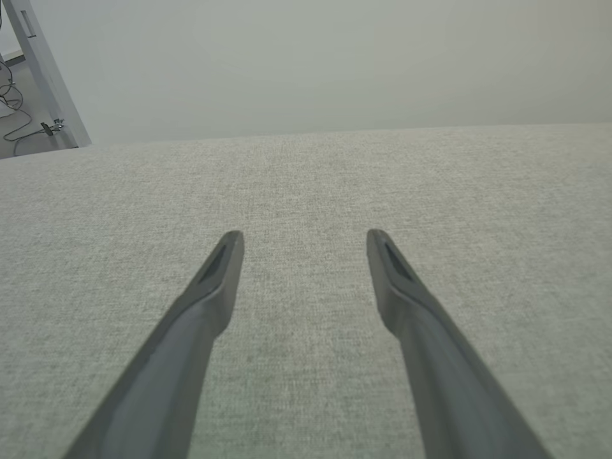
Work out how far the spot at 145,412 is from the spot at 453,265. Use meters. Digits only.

0.136

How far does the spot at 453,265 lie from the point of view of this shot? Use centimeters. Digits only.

14.8

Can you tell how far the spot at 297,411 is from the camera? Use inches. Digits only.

4.1

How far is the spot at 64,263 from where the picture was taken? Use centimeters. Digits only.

15.4

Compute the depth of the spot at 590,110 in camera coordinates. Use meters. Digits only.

0.503

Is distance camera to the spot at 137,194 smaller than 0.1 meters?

no

